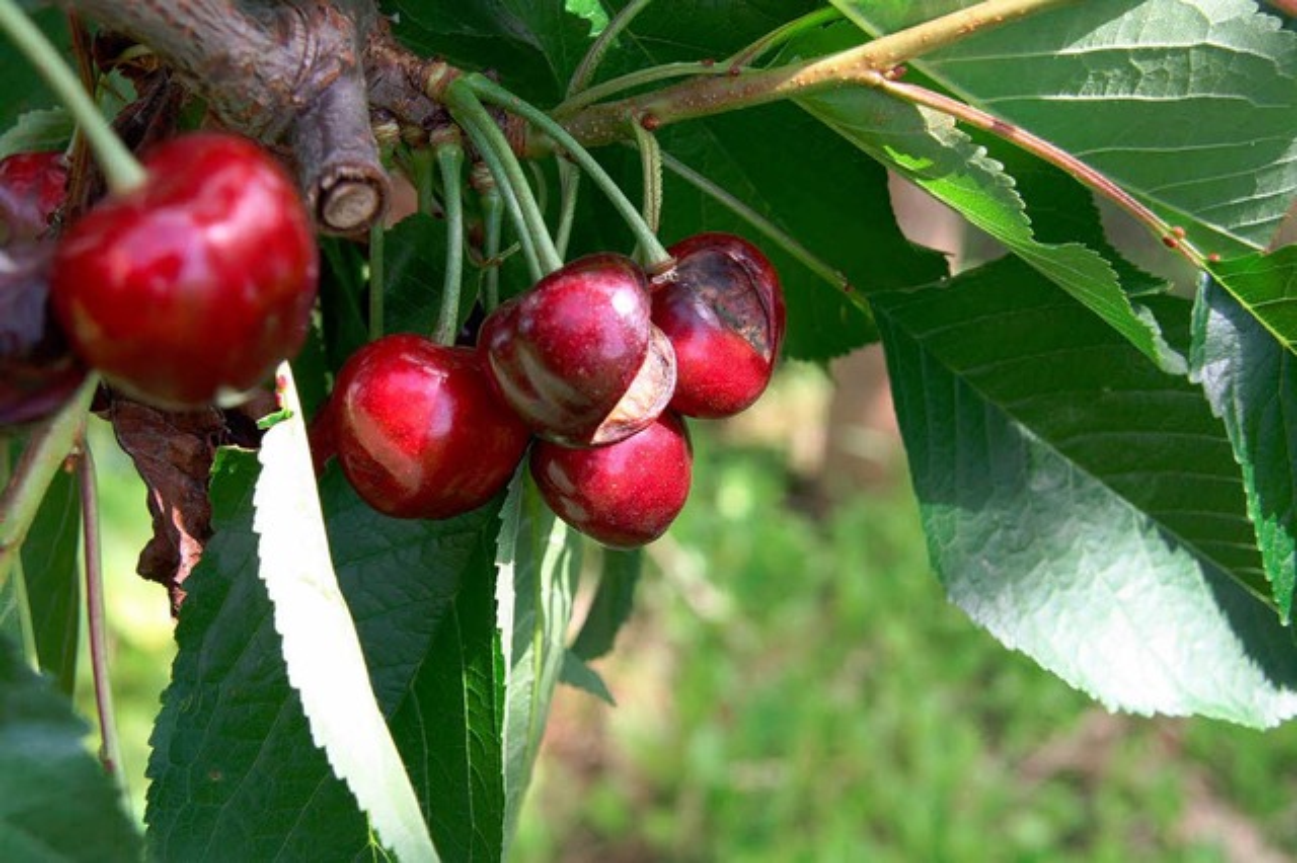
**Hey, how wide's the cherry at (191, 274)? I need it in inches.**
I'd say 1.0 in.

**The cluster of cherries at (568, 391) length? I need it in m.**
Looks like 0.055 m.

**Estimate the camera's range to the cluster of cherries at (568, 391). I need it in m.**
Around 0.250 m.

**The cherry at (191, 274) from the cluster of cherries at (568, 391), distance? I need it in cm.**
approx 6.3 cm

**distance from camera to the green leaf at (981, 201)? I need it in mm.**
About 272 mm from the camera.

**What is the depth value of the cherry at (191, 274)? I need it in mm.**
It's roughly 196 mm from the lens.

